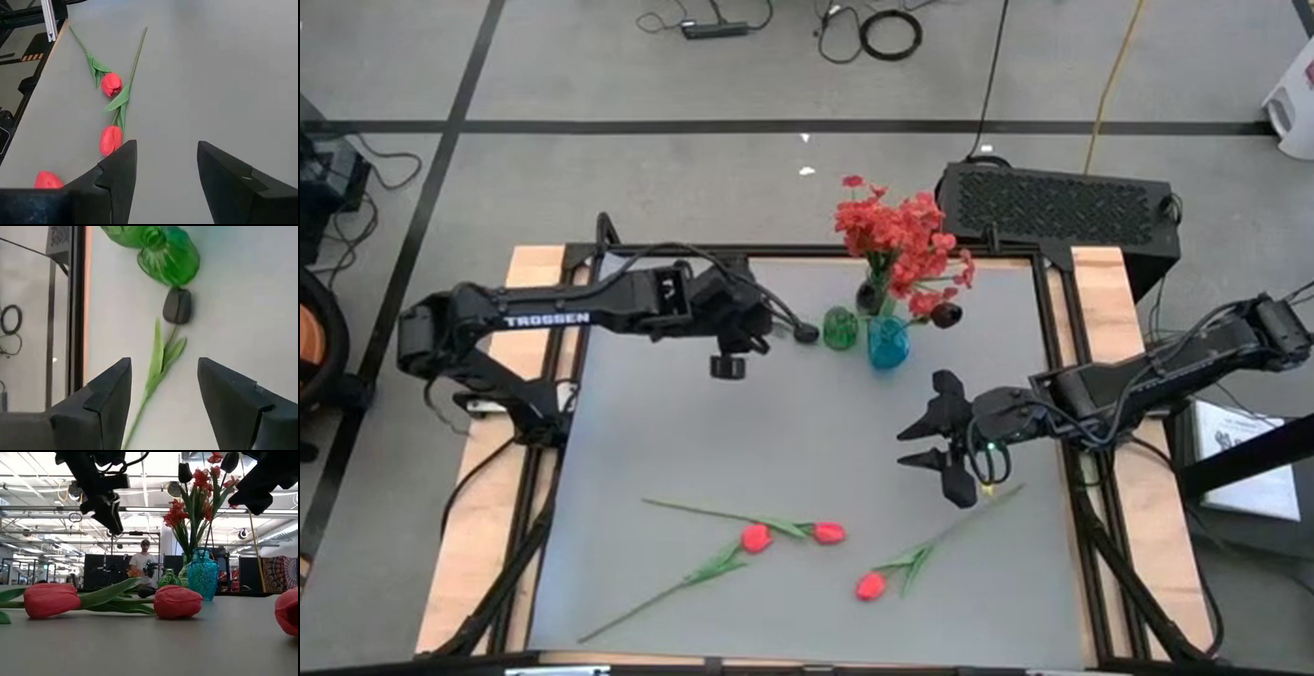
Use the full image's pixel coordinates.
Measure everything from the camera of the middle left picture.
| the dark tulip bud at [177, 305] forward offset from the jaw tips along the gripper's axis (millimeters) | 156 |
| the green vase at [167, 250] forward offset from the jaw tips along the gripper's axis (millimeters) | 160 |
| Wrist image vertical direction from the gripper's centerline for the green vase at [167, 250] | up |
